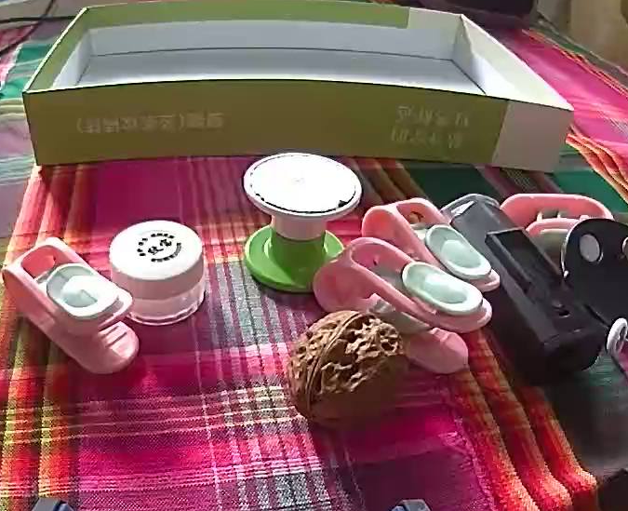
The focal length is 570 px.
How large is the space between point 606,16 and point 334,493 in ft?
2.645

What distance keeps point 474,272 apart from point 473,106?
0.108 meters

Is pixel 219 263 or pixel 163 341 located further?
pixel 219 263

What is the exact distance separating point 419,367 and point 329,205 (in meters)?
0.051

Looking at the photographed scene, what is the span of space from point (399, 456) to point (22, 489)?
0.092 m

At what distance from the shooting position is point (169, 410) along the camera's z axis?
13.7cm

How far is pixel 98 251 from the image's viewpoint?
0.183 metres

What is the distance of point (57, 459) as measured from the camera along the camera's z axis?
121 mm

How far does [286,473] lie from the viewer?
0.414 ft

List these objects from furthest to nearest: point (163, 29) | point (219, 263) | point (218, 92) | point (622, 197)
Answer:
point (163, 29) → point (622, 197) → point (218, 92) → point (219, 263)

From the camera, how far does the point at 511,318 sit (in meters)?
0.160

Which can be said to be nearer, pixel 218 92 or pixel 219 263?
pixel 219 263

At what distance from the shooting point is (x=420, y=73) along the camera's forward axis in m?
0.346

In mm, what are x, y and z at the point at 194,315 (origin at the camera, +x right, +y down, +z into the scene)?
(-35, 17, 165)

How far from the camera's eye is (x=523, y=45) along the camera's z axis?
473 millimetres

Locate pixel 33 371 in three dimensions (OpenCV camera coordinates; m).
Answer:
(-0.077, 0.030, 0.142)

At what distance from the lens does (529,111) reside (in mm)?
242

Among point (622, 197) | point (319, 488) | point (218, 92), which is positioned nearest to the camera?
point (319, 488)

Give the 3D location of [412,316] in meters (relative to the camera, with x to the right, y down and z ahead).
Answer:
(0.026, 0.015, 0.150)

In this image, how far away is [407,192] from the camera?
0.750ft

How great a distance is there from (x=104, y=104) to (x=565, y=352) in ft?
0.611

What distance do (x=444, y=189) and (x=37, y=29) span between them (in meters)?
0.361

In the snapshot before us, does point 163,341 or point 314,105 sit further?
point 314,105
